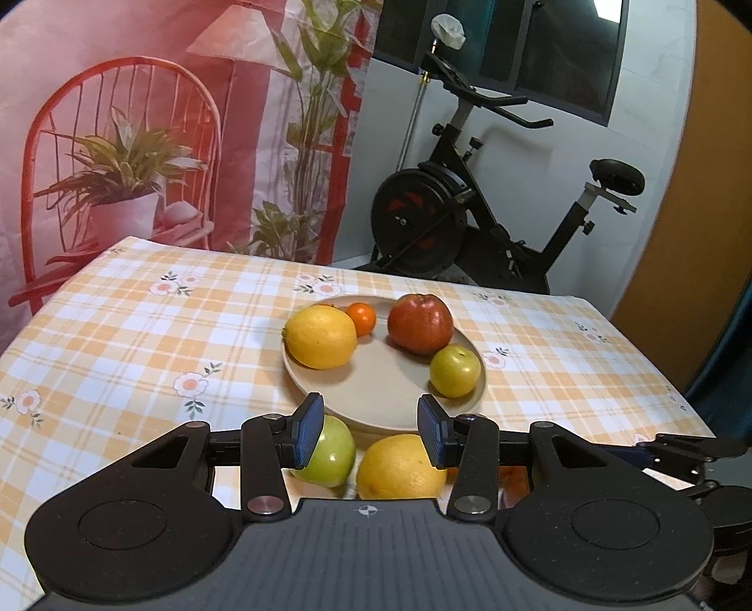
Input: Which of the lemon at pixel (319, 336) or the green apple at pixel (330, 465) would a ball rolled straight from the camera at constant speed hit first, if aimed at each in turn?
Output: The green apple
Input: With a gradient filter shading the lower part of the frame, which of the lemon or the green apple receives heavier shading?
Output: The green apple
